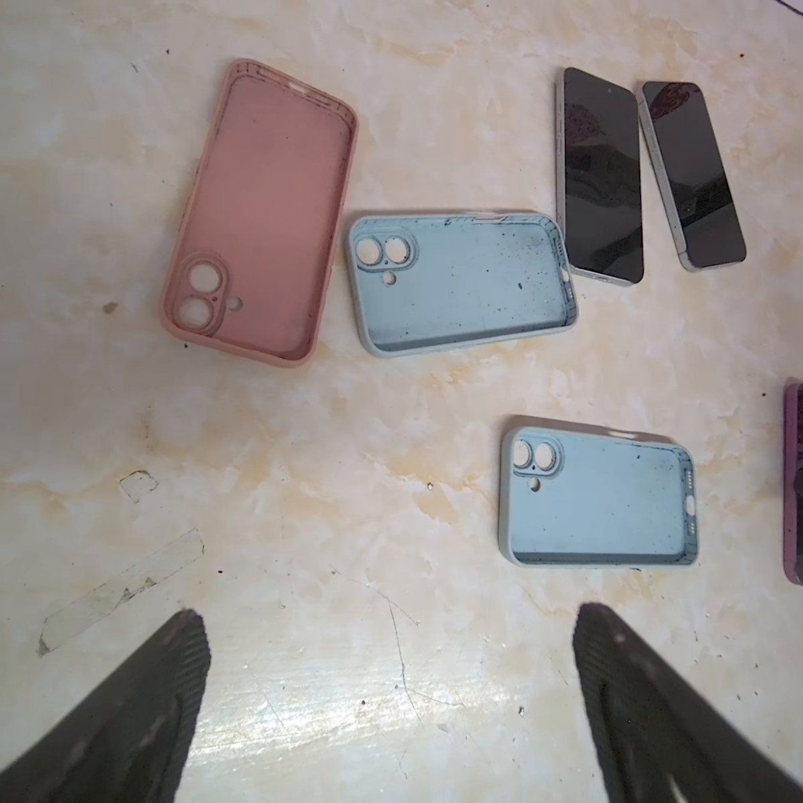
(1) How far left or right of the fingertips is the phone case seen at [244, 291]?
A) right: 3 inches B) left: 3 inches
Solution: B
(2) Identify whether the blue case seen at [605, 508] is left or right of the gripper in the image.
A) left B) right
Solution: B
(3) camera to the phone case seen at [244, 291] distance pls
A) 9 inches B) 20 inches
Solution: A
(4) How far must I push the gripper forward so the fingertips line up with the blue case seen at [605, 508]?
A) 6 inches B) 10 inches
Solution: A
